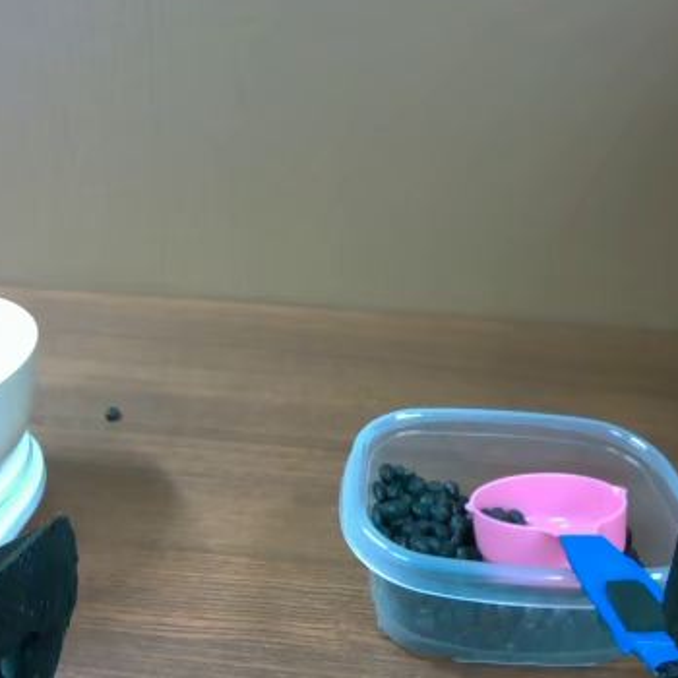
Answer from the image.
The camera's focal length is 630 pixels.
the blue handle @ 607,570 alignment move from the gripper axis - right: 82 millimetres and down: 105 millimetres
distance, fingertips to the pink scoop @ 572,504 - 259 millimetres
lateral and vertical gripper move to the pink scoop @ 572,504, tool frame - right: 98 millimetres and down: 148 millimetres
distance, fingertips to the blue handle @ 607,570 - 167 millimetres
